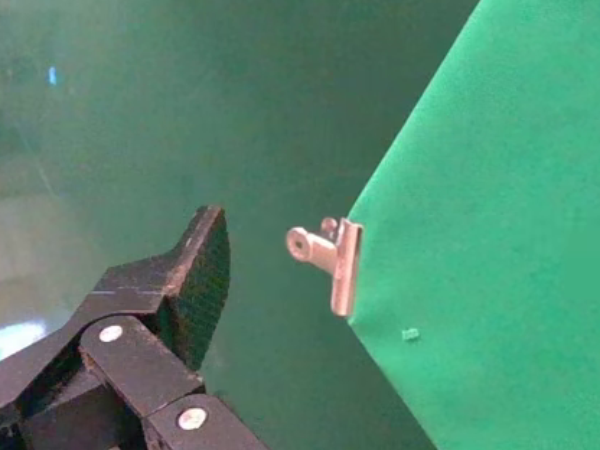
depth to the spot at pixel (545, 61):
11.6 inches.
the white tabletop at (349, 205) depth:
Not found.
small metal clip pixel:
(328, 260)
range to the spot at pixel (443, 397):
16.4 inches.
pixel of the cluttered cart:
Not found.
